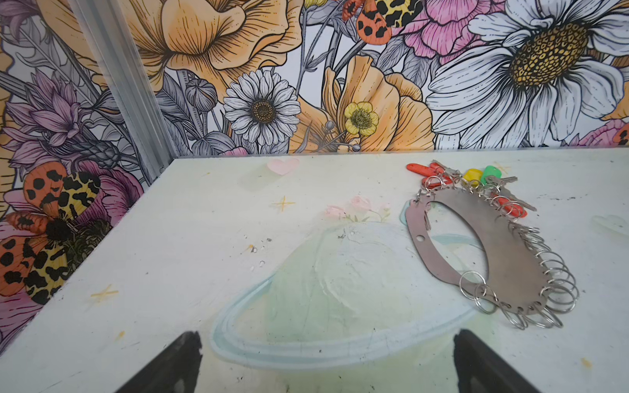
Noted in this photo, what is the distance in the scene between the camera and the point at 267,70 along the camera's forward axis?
16.36 inches

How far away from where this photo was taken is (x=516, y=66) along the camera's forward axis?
0.390 m

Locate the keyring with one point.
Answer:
(507, 257)

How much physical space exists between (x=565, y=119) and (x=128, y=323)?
669 mm

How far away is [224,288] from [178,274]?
54mm

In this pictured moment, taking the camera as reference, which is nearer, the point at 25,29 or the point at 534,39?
the point at 25,29

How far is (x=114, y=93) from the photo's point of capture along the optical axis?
0.401 metres

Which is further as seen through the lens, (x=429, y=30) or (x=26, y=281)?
(x=429, y=30)

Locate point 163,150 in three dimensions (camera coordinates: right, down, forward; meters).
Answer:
(-0.264, -0.075, 0.473)

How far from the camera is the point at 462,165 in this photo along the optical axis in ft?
1.288

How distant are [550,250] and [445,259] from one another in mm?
111

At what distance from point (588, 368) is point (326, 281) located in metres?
0.203

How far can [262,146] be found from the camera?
488 millimetres

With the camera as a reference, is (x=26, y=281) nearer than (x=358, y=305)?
No

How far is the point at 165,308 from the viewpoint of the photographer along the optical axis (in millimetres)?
238

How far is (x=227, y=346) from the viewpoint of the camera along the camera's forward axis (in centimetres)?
20.8

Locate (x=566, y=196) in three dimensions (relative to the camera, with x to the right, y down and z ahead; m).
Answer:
(0.329, 0.000, 0.322)

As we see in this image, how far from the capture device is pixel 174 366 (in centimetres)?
8.2
